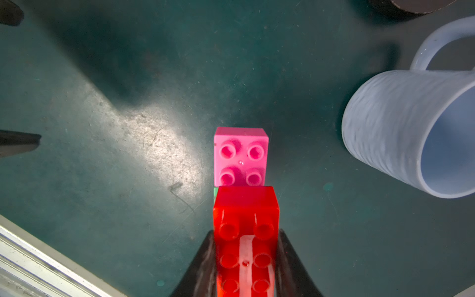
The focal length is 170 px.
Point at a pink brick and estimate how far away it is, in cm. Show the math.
Pixel: (241, 144)
Edges: (214, 156), (267, 156)
Apparent size = 267 - 214 = 53 px
True size: about 3.0 cm
Depth = focal length * true size / apparent size = 170 * 3.0 / 53 = 9.6 cm
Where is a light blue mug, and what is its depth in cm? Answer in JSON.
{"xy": [408, 125], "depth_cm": 12.9}
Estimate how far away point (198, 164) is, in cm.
20.7
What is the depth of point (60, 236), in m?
0.224
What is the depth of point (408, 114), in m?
0.130
